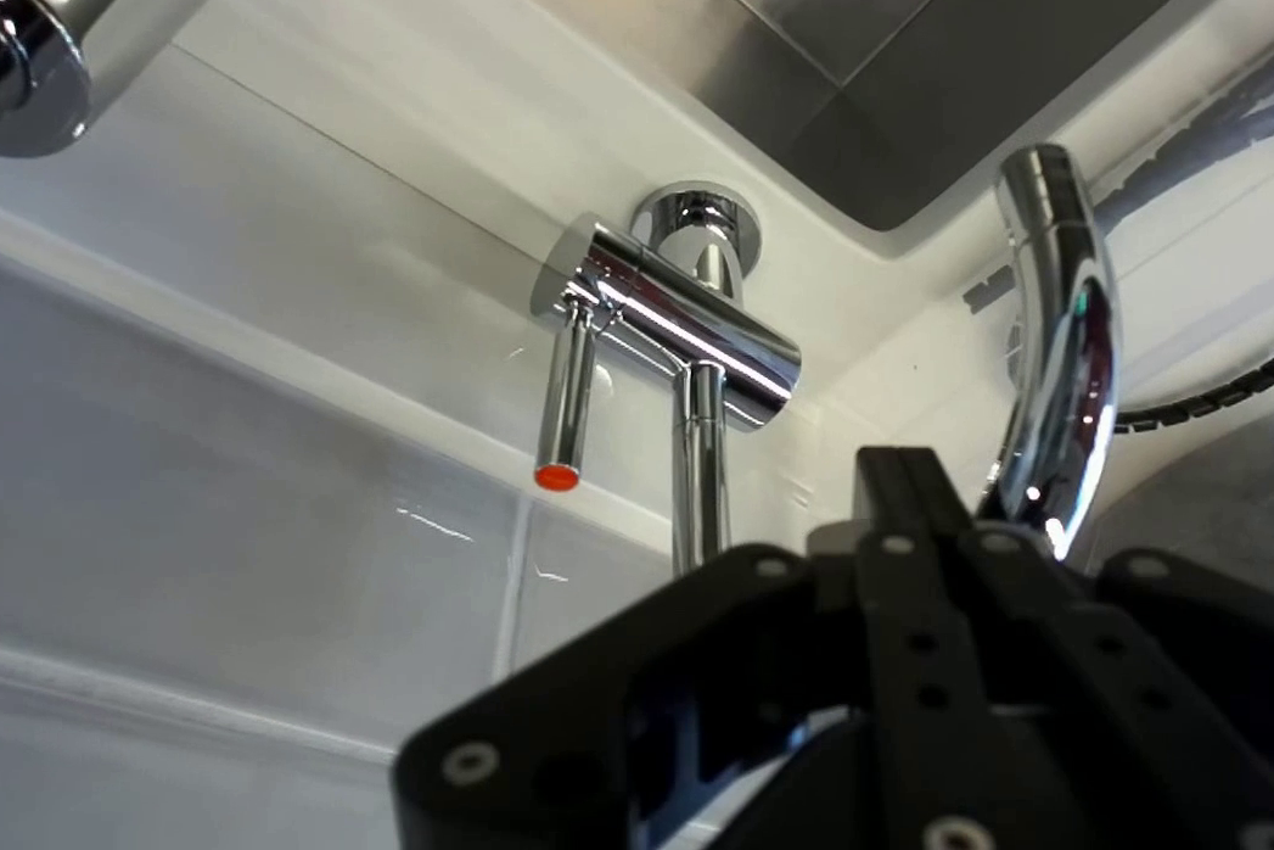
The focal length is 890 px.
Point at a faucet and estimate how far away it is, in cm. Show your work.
Position in the image: (634, 294)
Edges: (531, 309), (776, 413)
Apparent size = √((776 − 531)² + (413 − 309)²) = 266 px
True size ≈ 9.4 cm
Distance from the camera = focal length × true size / apparent size = 890 × 9.4 / 266 = 31.5 cm
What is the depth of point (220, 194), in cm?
28.5
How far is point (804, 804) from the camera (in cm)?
8.3
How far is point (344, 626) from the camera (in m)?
0.25
